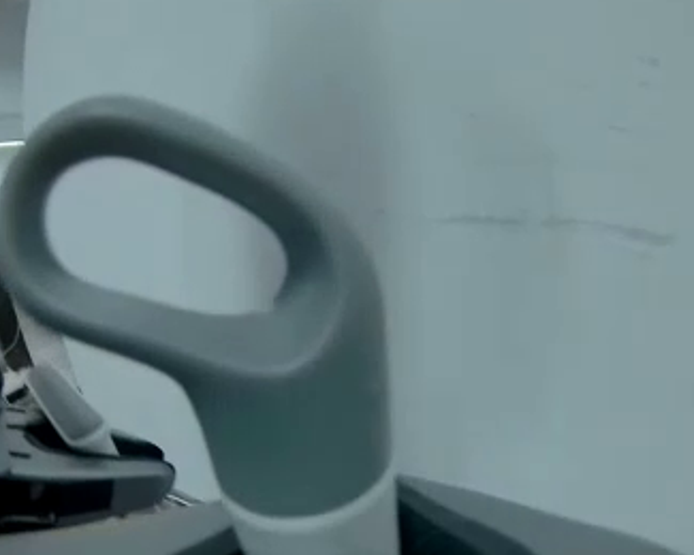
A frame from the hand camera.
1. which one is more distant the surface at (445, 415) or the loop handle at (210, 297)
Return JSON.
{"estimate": "loop handle at (210, 297)"}
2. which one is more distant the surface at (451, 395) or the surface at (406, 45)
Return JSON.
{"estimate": "surface at (451, 395)"}
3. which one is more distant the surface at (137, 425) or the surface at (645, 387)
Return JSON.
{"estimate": "surface at (137, 425)"}
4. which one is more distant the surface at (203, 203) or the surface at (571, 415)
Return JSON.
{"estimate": "surface at (203, 203)"}
